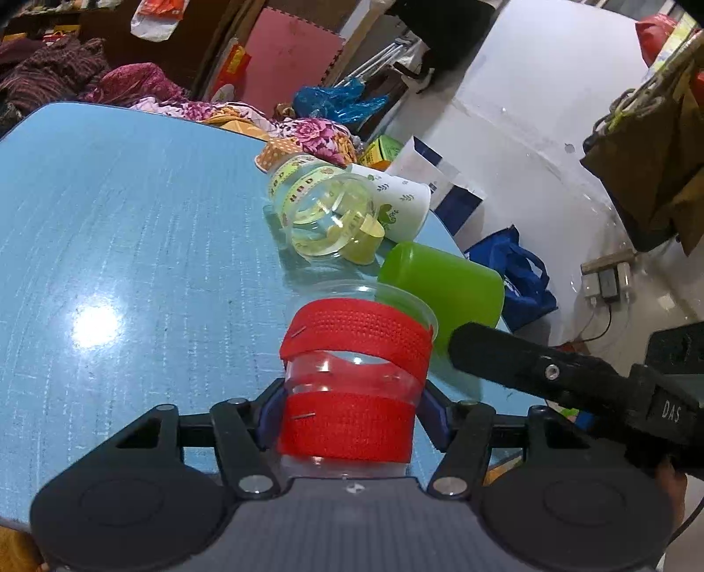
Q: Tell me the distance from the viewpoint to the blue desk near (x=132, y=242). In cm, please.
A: 16.7cm
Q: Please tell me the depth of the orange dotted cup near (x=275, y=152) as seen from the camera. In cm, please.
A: 29.3cm
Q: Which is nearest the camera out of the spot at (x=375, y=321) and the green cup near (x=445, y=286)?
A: the spot at (x=375, y=321)
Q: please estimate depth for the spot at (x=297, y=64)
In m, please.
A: 2.034m
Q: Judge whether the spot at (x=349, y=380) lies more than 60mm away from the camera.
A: yes
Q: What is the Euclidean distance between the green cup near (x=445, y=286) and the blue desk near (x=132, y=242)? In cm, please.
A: 21.1cm
